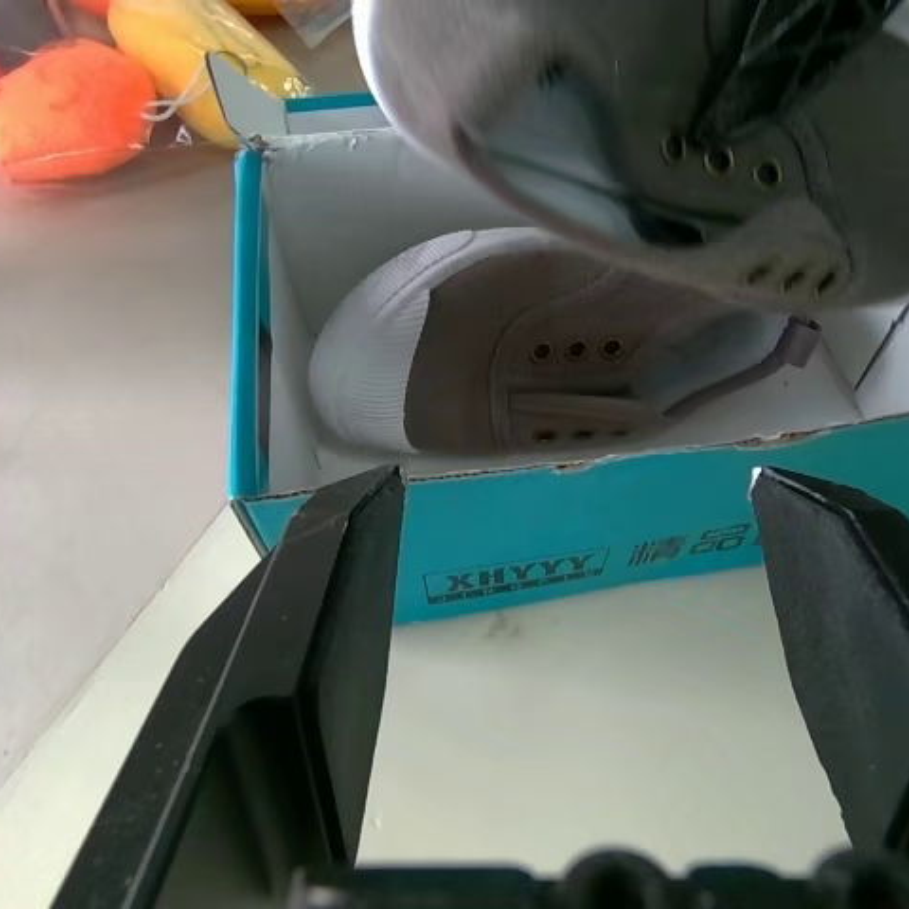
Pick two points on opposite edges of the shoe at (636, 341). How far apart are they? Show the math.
Real size ≈ 14.4 cm
Endpoints: (317, 341), (813, 341)
Size in the image = 813 - 317 = 496 px
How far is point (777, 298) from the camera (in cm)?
16.5
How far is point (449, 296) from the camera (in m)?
0.186
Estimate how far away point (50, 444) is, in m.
0.233
